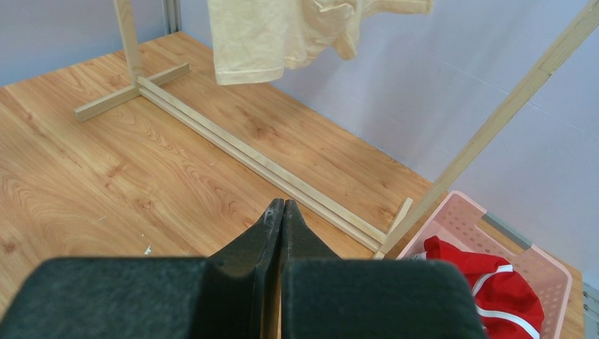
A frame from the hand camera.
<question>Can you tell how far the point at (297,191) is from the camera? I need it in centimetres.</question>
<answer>about 54.1 cm</answer>
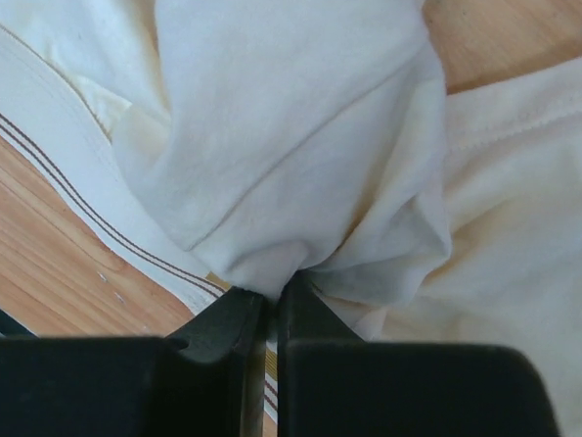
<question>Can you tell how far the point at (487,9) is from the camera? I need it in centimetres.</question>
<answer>about 12.2 cm</answer>
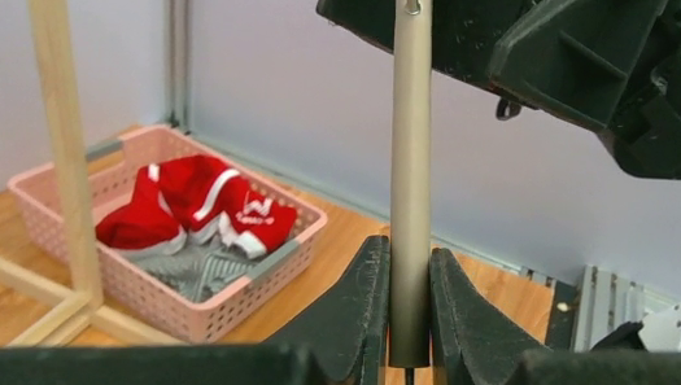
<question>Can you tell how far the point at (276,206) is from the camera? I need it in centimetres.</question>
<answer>about 68.7 cm</answer>
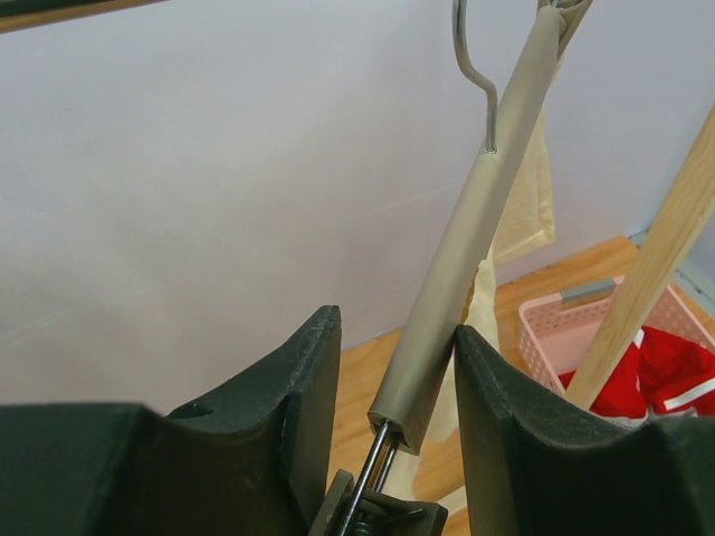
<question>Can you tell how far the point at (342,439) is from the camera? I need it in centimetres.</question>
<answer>about 59.3 cm</answer>
